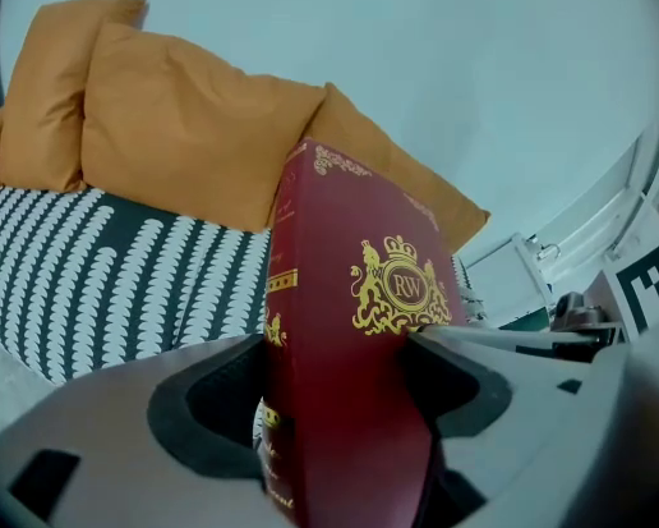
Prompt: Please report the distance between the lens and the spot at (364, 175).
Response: 11.4 cm

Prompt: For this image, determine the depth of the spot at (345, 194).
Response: 10.3 cm

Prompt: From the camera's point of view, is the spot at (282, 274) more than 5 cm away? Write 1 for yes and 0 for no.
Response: 1

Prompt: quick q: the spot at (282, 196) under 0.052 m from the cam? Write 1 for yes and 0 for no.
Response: 0

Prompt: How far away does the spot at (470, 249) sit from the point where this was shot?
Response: 111.1 cm

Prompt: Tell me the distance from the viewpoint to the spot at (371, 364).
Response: 8.3 cm

